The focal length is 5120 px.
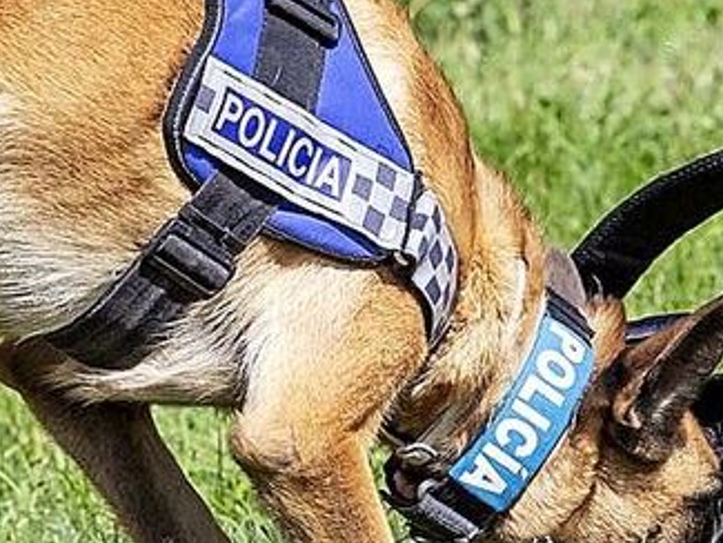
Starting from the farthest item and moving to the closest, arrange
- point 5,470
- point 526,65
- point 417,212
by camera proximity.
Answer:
1. point 526,65
2. point 5,470
3. point 417,212

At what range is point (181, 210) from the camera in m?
7.23

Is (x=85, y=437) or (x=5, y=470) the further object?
(x=5, y=470)

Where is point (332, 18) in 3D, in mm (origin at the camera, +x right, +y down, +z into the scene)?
(-42, -366, 7436)

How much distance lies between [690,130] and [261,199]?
4.99 m

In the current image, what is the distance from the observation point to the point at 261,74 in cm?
721

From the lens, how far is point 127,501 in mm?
8006

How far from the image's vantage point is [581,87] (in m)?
12.8

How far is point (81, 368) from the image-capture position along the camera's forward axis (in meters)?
7.70

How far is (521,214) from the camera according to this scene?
8.15 metres

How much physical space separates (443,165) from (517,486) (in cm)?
51

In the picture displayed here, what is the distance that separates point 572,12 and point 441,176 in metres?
6.03

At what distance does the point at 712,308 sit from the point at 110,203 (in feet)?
3.19

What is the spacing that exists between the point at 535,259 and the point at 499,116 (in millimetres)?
4421

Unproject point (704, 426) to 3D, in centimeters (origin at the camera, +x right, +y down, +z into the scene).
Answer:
(56, 25, 842)

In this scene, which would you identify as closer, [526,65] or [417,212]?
[417,212]

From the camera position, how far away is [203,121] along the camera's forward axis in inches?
281

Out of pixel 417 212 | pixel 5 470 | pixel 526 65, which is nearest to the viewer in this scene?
pixel 417 212

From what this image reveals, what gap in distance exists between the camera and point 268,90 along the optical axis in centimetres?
720

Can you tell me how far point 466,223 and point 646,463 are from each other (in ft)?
1.77

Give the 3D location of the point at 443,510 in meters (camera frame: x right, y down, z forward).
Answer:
(0.13, 0.37, 7.82)

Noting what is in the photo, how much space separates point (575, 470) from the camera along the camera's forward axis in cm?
805
